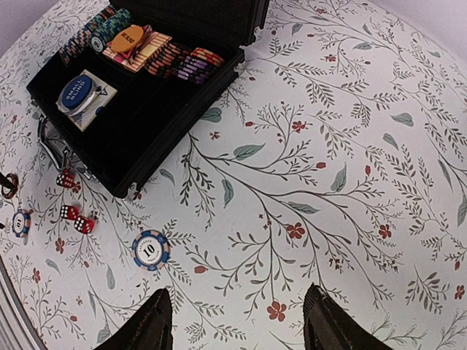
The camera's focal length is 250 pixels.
Input: Relative move from jaws to the blue disc at (78,87)? (in millimeters)
Output: left by 196, up by 75, forward by 217
Input: How far forward, along the gripper's axis, is the orange disc at (128,38) from the tips of the jaws? (in millimeters)
Output: 260
Input: State whether the small red die at (83,224) appears left or right of the gripper.
Output: left
Input: so is the orange disc at (128,38) left of the tool tip or what
Yes or no?
Output: Yes.
